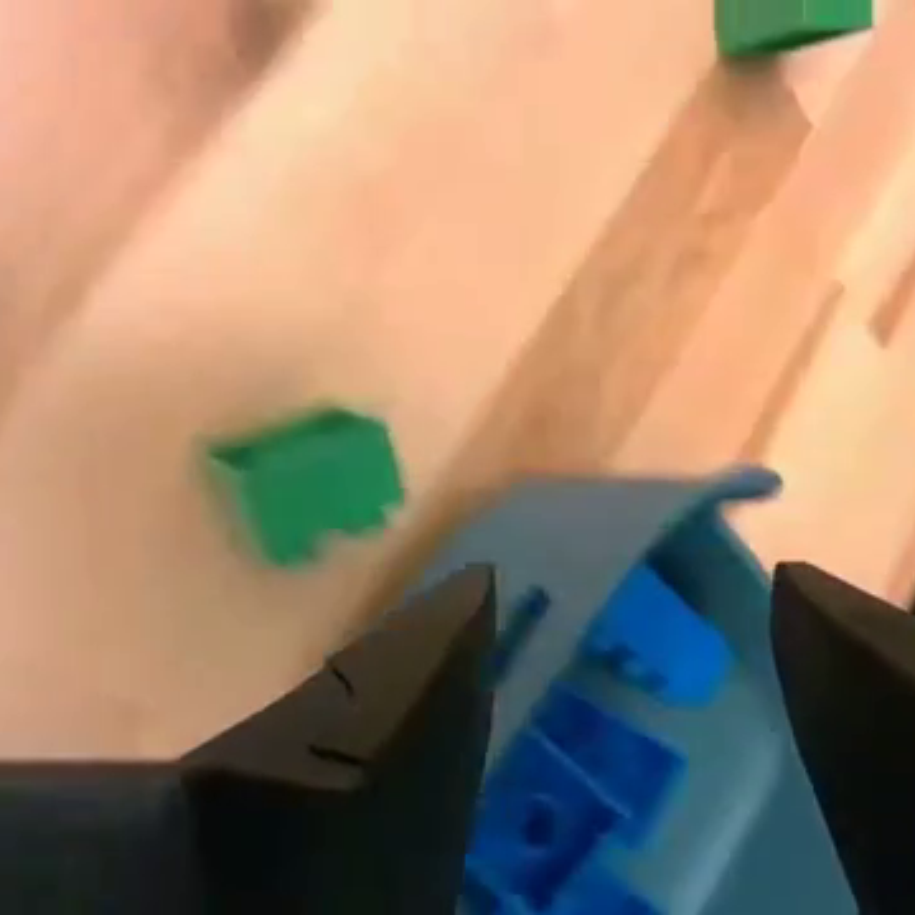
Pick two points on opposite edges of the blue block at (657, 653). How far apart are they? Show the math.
Actual span ≈ 2.5 cm
Edge pixels: (635, 685), (690, 609)
Span in pixels = √((690 - 635)² + (685 - 609)²) = 94 px
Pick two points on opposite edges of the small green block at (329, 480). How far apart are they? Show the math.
Actual span ≈ 3.2 cm
Edge pixels: (238, 512), (394, 458)
Span in pixels = √((394 - 238)² + (512 - 458)²) = 165 px
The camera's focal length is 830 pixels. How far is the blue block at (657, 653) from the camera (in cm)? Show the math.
Distance from the camera = focal length · actual span / span in pixels = 830 · 2.5 / 94 = 22.1 cm
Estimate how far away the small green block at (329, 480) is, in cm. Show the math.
Distance from the camera = focal length · actual span / span in pixels = 830 · 3.2 / 165 = 16.1 cm
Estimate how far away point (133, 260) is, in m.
0.16
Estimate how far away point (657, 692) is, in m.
0.23
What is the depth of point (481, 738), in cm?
9.4
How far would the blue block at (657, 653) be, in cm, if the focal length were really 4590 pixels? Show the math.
Distance from the camera = focal length · actual span / span in pixels = 4590 · 2.5 / 94 = 122.1 cm
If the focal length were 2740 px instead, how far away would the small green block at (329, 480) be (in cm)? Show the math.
Distance from the camera = focal length · actual span / span in pixels = 2740 · 3.2 / 165 = 53.1 cm
